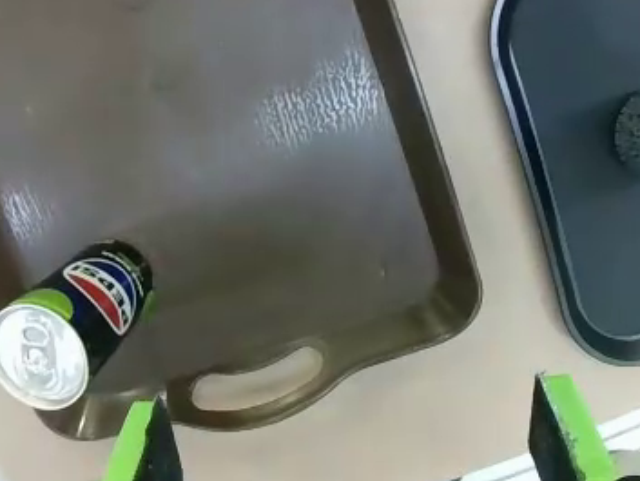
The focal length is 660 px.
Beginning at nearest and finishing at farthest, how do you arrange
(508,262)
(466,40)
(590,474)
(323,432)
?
(590,474) < (466,40) < (508,262) < (323,432)

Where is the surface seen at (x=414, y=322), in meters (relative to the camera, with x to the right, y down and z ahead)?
(0.055, 0.049, 0.385)

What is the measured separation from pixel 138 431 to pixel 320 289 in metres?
0.26

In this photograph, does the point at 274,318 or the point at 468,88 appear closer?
the point at 468,88

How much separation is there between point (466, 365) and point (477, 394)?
0.02 metres

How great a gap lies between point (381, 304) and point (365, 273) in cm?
2.2

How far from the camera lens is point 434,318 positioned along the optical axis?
1.253ft

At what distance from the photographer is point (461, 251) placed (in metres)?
0.37

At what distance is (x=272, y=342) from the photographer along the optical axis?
0.40 meters

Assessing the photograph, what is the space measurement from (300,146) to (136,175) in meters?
0.10

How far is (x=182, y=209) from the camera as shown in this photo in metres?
0.38

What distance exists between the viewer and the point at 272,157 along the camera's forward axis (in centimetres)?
36.8

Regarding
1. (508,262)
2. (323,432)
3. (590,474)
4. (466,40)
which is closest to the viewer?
(590,474)

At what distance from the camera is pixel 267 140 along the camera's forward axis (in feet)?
1.20

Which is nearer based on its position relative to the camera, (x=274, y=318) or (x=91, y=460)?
(x=274, y=318)

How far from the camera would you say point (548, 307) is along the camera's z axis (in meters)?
0.39

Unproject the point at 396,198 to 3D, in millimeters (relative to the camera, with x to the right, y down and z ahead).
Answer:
(43, -24, 372)

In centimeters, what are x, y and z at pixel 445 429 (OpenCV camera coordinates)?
(8.0, 12.3, 40.9)

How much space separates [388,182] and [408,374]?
0.398 feet

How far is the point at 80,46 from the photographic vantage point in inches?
13.97

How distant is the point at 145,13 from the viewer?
0.35 m

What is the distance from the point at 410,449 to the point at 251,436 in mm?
104

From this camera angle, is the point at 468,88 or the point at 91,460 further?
the point at 91,460
